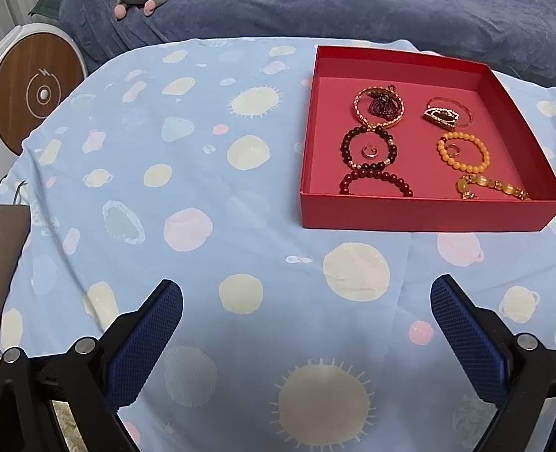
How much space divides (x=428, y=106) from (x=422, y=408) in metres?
0.329

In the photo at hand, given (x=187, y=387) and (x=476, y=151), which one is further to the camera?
(x=476, y=151)

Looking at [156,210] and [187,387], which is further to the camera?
[156,210]

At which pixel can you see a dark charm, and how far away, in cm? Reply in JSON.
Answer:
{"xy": [445, 113], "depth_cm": 29.9}

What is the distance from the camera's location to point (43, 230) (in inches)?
9.96

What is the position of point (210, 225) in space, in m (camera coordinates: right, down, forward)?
(-0.060, 0.000, 0.270)

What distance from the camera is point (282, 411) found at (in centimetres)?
18.3

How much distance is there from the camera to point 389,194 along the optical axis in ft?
0.875

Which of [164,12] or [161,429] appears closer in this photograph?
[161,429]

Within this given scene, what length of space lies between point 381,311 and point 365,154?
15.7 centimetres

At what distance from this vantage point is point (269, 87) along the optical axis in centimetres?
37.7

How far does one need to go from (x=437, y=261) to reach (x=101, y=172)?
36.9 centimetres

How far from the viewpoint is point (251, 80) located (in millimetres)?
391

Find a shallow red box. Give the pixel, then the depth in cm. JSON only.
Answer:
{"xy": [423, 214], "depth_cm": 22.0}

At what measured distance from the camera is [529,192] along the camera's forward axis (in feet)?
0.782

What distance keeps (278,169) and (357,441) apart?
247 mm

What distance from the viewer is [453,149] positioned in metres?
0.289

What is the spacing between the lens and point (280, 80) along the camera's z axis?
384 millimetres

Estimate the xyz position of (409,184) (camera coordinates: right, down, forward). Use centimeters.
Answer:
(12.5, -3.8, 27.1)

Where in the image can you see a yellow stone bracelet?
[490, 184]

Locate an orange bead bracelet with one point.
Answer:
(462, 157)
